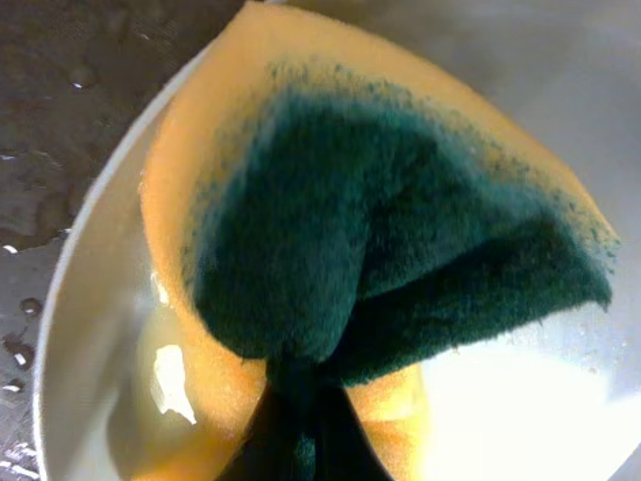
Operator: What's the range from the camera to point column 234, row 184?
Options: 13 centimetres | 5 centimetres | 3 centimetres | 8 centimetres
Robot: 8 centimetres
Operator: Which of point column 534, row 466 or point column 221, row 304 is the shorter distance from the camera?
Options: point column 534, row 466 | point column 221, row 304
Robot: point column 221, row 304
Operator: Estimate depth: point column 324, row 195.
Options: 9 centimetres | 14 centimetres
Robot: 9 centimetres
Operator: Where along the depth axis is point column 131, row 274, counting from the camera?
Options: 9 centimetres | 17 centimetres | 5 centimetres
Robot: 9 centimetres
